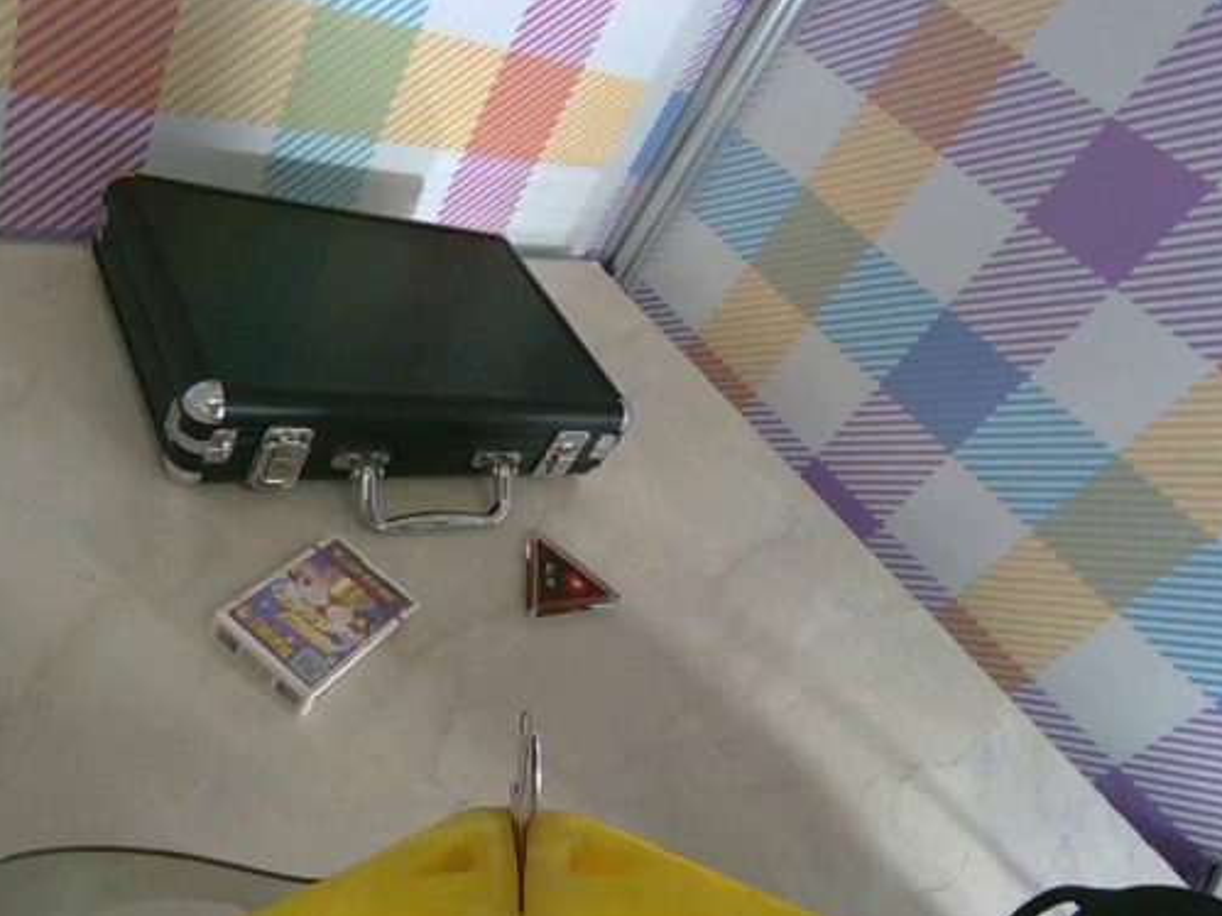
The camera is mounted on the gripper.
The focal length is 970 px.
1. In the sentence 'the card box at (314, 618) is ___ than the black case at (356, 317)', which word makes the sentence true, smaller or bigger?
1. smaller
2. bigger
1
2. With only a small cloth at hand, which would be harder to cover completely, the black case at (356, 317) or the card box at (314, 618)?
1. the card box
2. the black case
2
